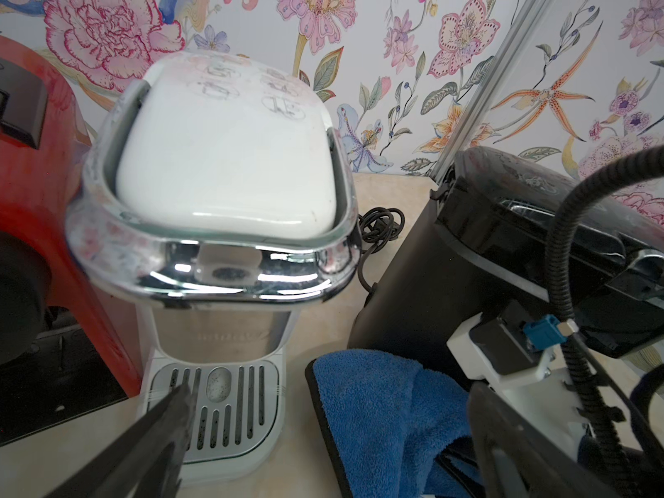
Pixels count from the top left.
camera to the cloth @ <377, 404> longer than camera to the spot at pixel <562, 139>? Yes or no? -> no
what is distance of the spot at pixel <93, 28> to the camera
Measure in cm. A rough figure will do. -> 36 cm
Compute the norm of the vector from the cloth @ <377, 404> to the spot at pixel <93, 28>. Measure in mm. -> 542 mm
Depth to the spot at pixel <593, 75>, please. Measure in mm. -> 541 mm
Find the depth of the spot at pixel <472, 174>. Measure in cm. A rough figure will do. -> 17 cm
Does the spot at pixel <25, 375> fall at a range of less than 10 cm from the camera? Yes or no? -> no
